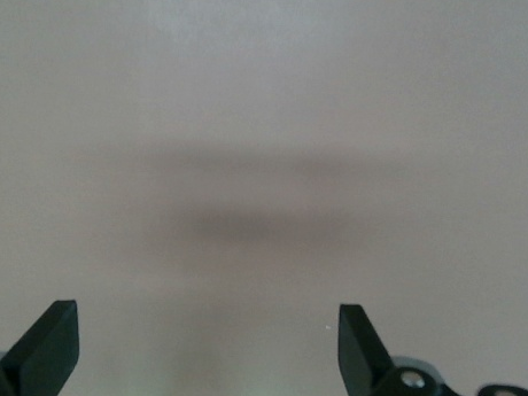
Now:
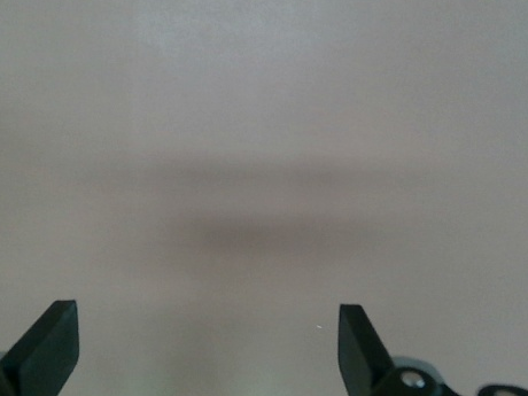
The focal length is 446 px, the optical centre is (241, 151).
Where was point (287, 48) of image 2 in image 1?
[305, 38]
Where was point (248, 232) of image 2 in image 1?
[258, 228]
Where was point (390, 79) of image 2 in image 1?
[412, 73]
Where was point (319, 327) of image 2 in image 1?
[328, 328]
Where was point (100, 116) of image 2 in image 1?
[106, 103]
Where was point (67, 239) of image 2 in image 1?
[68, 231]
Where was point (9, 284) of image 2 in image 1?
[8, 275]
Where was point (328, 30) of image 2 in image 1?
[349, 19]
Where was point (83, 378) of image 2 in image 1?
[82, 374]
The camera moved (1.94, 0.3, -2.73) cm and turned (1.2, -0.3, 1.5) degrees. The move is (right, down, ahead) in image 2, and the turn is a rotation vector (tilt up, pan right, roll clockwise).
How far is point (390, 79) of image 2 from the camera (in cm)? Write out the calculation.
In image 1: (412, 73)
Lens distortion: small
With the camera's turn undone = (412, 73) rotated by (-1.2, 0.3, -1.5) degrees = (412, 78)
Parallax in x = 412 - 390 = 22 px
Pixels from centre = 412 - 241 = 171 px
Depth = (focal length * move right - pixels from centre * move ahead) / parallax = (446 * 1.94 - 171 * (-2.73)) / 22 = (865.24 - (-466.83)) / 22 = 1332.07 / 22 = 60.5 cm
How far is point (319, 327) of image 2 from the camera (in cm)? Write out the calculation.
In image 1: (328, 328)
Lens distortion: small
With the camera's turn undone = (328, 328) rotated by (-1.2, 0.3, -1.5) degrees = (336, 337)
Parallax in x = 336 - 319 = 17 px
Pixels from centre = 336 - 241 = 95 px
Depth = (focal length * move right - pixels from centre * move ahead) / parallax = (446 * 1.94 - 95 * (-2.73)) / 17 = (865.24 - (-259.35)) / 17 = 1124.59 / 17 = 66.2 cm
